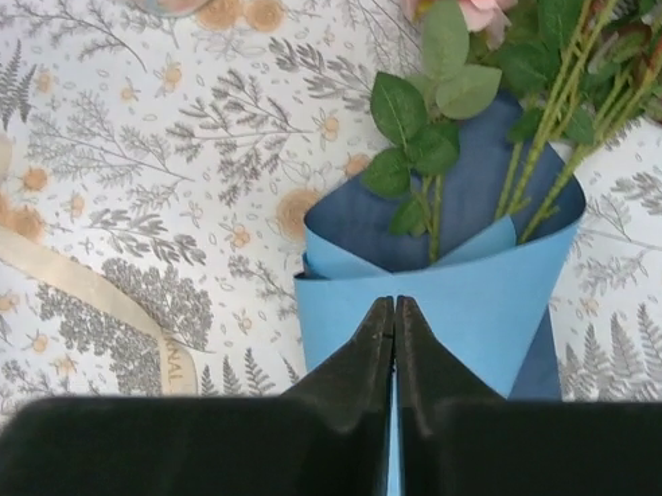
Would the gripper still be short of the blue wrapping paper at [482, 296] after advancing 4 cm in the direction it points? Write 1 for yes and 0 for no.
1

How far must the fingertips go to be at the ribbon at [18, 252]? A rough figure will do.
17 in.

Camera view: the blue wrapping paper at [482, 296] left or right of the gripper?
Right, as far as I can tell.

